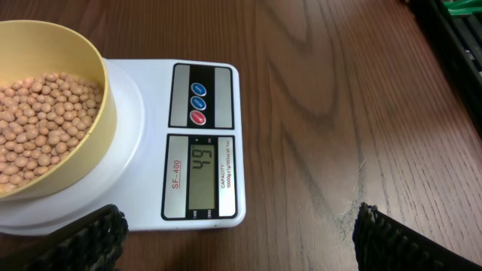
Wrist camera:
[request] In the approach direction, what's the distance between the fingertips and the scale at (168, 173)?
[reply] 8.5 cm
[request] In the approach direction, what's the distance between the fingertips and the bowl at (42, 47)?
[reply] 11.3 cm
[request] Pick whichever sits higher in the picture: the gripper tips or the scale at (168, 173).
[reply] The scale at (168, 173)
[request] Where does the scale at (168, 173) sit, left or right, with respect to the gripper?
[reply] Left
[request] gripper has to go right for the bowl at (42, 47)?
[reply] No
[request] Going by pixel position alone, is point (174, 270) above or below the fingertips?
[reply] Below
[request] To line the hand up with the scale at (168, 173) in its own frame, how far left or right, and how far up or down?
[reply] Left: 5.6 cm, down: 3.6 cm
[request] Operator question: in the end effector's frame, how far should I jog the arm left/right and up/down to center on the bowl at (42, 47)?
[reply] Left: 14.4 cm, up: 5.2 cm
